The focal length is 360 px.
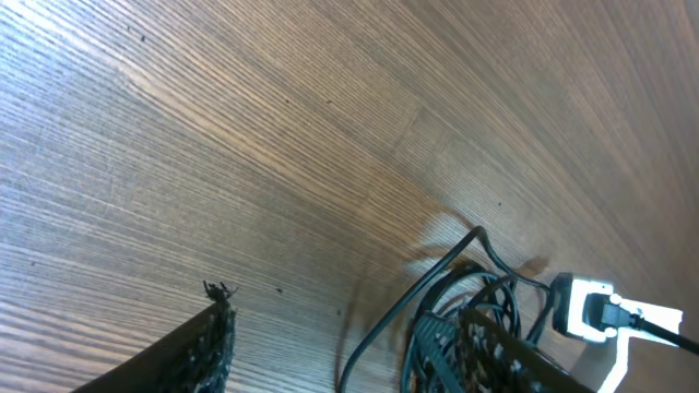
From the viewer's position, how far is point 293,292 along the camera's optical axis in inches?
9.69

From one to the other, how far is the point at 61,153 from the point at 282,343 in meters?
0.176

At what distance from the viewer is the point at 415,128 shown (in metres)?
0.261

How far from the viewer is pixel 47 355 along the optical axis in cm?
18.9

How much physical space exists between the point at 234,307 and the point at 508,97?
0.268m

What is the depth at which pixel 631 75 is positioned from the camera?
36.6cm

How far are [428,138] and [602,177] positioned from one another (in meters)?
0.246

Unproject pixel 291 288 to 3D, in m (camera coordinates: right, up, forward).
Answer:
(-0.041, -0.063, 0.245)

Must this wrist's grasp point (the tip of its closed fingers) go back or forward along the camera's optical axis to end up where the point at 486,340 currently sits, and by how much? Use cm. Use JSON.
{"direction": "back", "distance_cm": 1.8}

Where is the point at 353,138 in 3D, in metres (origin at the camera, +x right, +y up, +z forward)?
(0.002, 0.040, 0.241)

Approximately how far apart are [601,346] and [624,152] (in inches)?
10.46

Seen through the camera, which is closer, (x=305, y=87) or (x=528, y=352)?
(x=528, y=352)

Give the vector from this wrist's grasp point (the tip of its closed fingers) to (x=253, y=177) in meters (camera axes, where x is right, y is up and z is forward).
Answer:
(-0.058, 0.046, 0.121)

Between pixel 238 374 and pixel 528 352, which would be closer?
pixel 528 352

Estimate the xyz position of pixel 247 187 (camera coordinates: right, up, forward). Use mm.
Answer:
(-63, 6, 216)

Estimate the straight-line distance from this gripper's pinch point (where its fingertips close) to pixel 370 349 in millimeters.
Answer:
216

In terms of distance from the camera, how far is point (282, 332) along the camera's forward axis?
25.0 cm

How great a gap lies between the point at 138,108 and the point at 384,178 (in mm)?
159

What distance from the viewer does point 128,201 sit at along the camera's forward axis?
190 mm

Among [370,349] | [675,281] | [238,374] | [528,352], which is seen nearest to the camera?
[528,352]

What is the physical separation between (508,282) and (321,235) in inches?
8.09

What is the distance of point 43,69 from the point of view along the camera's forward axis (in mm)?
162

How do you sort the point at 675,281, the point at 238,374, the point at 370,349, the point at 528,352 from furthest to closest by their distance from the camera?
1. the point at 675,281
2. the point at 370,349
3. the point at 238,374
4. the point at 528,352

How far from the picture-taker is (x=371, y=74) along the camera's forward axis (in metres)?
0.236

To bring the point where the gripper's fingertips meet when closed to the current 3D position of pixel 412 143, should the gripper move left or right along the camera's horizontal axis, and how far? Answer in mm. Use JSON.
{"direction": "right", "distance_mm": 47}

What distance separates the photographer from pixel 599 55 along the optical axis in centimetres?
33.6
